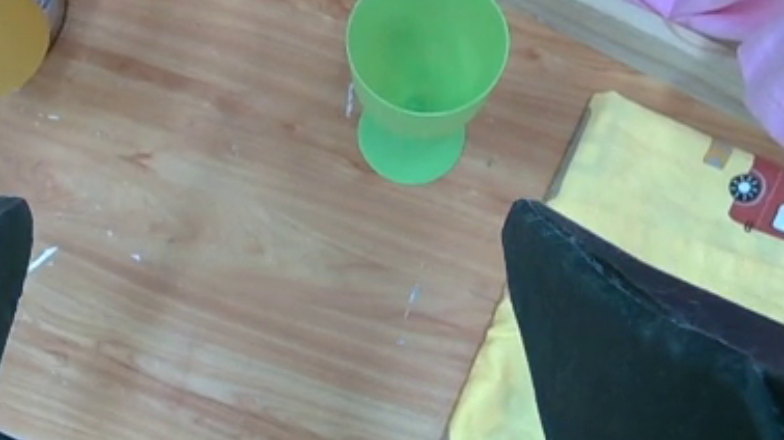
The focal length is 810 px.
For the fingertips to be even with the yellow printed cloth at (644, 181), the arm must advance 22.8 centimetres.
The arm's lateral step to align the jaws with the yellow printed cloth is 23.4 centimetres to the right.
